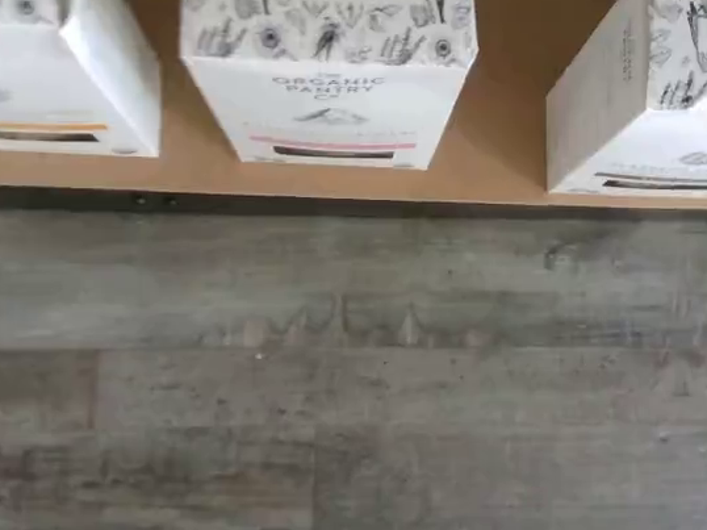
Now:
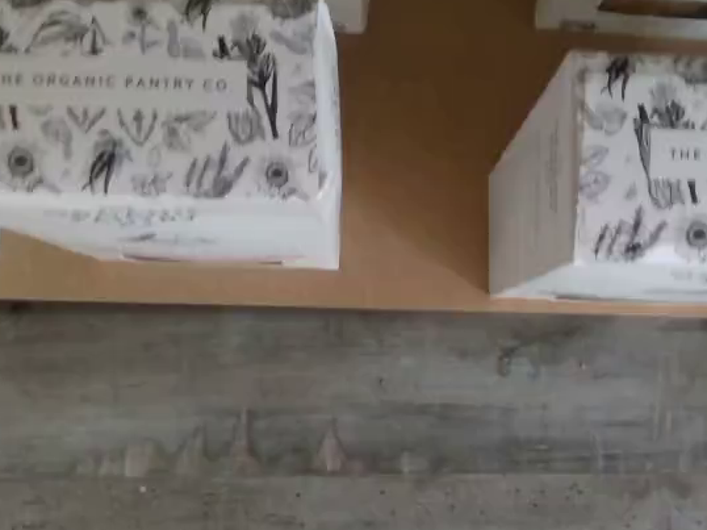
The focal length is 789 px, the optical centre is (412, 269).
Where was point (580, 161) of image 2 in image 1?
[651, 39]
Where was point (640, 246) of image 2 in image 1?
[691, 98]
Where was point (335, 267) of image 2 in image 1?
[425, 168]
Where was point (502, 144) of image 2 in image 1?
[556, 71]
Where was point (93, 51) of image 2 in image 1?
out of view
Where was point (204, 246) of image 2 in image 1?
[351, 128]
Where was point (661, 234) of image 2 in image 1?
[706, 90]
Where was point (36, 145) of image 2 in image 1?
[281, 26]
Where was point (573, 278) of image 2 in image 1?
[636, 138]
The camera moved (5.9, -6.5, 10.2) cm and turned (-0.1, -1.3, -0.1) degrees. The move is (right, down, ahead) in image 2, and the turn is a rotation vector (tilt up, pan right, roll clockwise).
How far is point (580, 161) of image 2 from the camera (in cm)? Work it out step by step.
Same point in image 1: (651, 39)
Lens distortion: small
With the camera's turn undone = (651, 39) rotated by (0.1, 1.3, 0.1) degrees = (671, 36)
Parallax in y = 36 − 161 = -125 px
Pixels from centre = 36 − 269 = -233 px
Depth = (focal length × move down − pixels from centre × move ahead) / parallax = (789 × (-6.5) − (-233) × 10.2) / (-125) = (-5128.5 − (-2376.6)) / (-125) = -2751.9 / (-125) = 22.0 cm
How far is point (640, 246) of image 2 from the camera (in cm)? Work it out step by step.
Same point in image 1: (691, 98)
Lens distortion: small
With the camera's turn undone = (691, 98) rotated by (0.1, 1.3, 0.1) degrees = (712, 96)
Parallax in y = 96 − 246 = -150 px
Pixels from centre = 96 − 269 = -173 px
Depth = (focal length × move down − pixels from centre × move ahead) / parallax = (789 × (-6.5) − (-173) × 10.2) / (-150) = (-5128.5 − (-1764.6)) / (-150) = -3363.9 / (-150) = 22.4 cm
